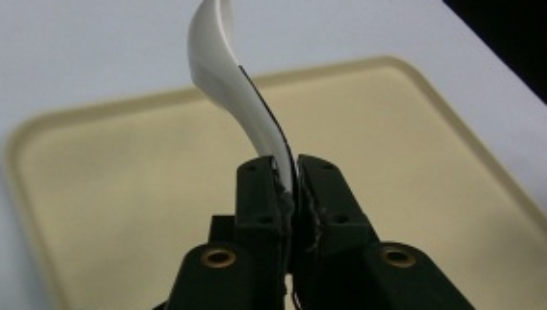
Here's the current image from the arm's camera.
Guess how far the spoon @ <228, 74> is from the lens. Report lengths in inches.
~4.6 inches
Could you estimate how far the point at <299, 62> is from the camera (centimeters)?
~38.7 centimeters
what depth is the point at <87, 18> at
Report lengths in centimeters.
~31.7 centimeters
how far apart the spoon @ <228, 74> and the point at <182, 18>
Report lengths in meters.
~0.269 meters
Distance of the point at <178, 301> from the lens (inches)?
~2.4 inches
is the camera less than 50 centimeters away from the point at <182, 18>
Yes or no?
yes
